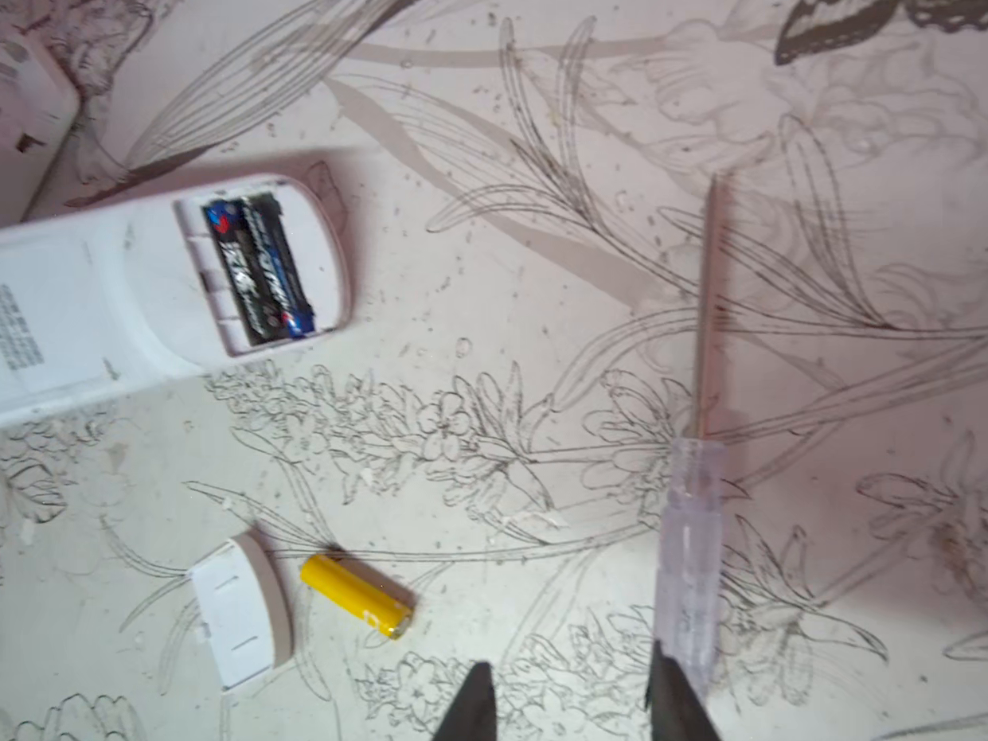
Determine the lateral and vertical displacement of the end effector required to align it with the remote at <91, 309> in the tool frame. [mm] The sideways and vertical offset from the gripper's axis to the remote at <91, 309> is 149 millimetres to the left and 31 millimetres up.
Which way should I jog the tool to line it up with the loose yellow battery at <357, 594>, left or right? From what I can see, left.
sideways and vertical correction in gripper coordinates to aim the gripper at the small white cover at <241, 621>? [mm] The alignment correction needed for the small white cover at <241, 621> in the gripper's frame is 126 millimetres to the left and 83 millimetres down.
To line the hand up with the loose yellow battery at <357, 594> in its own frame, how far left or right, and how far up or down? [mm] It's 71 millimetres to the left and 56 millimetres down in the gripper's frame.
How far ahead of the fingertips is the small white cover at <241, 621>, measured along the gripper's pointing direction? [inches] Still 3.5 inches.
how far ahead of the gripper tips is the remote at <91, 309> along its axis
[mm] 102 millimetres from the fingertips.
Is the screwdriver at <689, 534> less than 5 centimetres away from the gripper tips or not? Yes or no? no
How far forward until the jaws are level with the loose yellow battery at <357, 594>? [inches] 2.9 inches or so.
